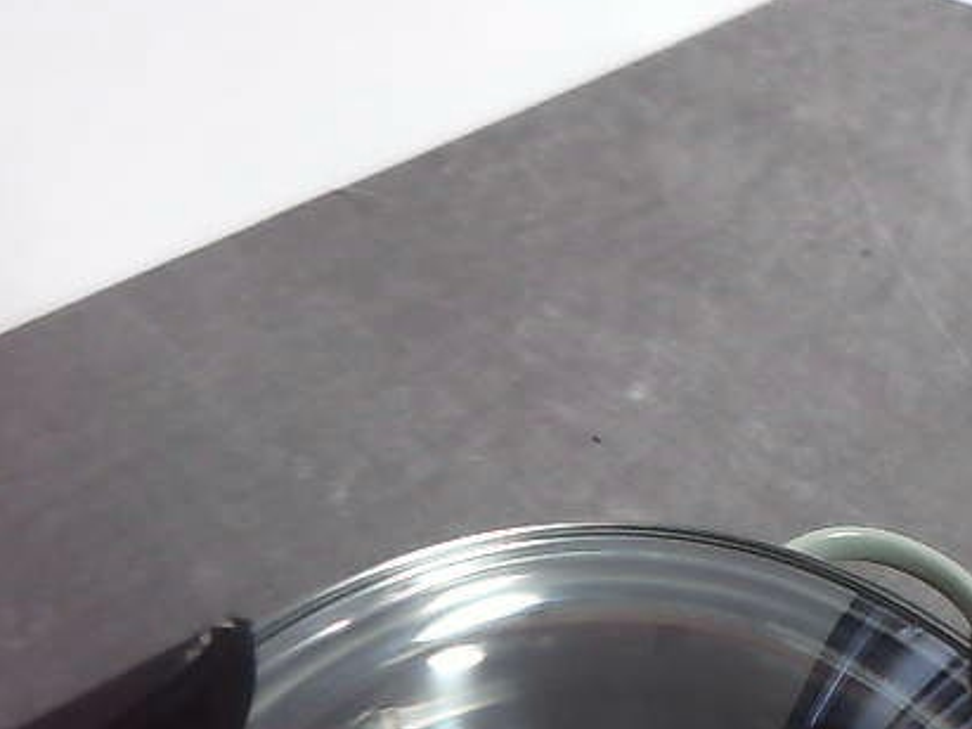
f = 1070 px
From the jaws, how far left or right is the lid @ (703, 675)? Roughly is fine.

Right 0.02 m

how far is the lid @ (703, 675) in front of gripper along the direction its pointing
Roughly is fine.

0.14 m

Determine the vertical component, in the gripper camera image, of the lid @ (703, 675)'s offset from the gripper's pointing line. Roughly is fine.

Down 0.09 m

